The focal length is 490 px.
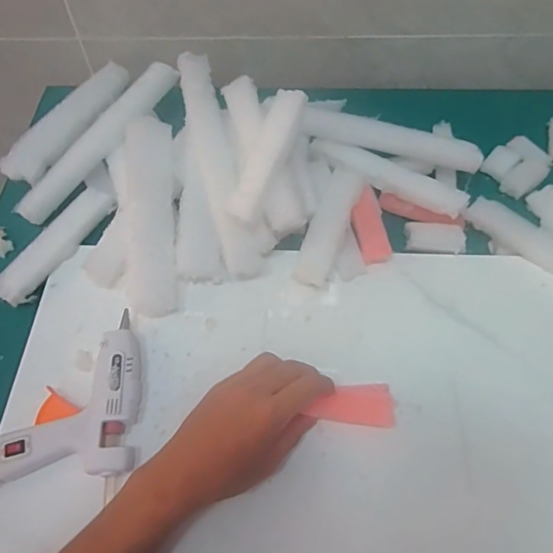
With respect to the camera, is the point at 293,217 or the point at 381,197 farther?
the point at 381,197

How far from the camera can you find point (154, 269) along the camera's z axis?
17.97 inches

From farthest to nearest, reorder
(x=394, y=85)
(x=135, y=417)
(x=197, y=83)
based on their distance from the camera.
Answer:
(x=394, y=85)
(x=197, y=83)
(x=135, y=417)

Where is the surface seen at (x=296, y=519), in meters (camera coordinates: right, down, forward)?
(0.015, 0.189, 0.379)

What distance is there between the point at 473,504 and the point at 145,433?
0.27m

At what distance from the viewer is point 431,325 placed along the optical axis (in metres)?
0.46

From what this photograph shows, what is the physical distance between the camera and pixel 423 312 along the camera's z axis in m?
0.46

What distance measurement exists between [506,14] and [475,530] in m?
0.58

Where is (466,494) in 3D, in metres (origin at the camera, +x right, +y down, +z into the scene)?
(0.150, 0.171, 0.382)

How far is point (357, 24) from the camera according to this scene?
0.61 metres

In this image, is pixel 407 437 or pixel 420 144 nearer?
pixel 407 437

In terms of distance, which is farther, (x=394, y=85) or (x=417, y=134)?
(x=394, y=85)

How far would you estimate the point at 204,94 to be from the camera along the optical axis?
50.4 centimetres

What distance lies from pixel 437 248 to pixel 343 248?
10.0cm

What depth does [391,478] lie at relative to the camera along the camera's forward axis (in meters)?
0.39

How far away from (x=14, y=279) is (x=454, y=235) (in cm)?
44.1

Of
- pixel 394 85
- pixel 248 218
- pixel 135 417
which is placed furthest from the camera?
pixel 394 85

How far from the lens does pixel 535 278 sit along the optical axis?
0.49 m

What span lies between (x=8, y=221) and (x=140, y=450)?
30.2cm

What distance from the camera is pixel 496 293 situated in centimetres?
47.5

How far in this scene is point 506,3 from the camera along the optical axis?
1.941 feet

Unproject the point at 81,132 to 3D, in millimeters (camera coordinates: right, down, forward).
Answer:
(-228, -169, 569)

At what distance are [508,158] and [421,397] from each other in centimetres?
32.0
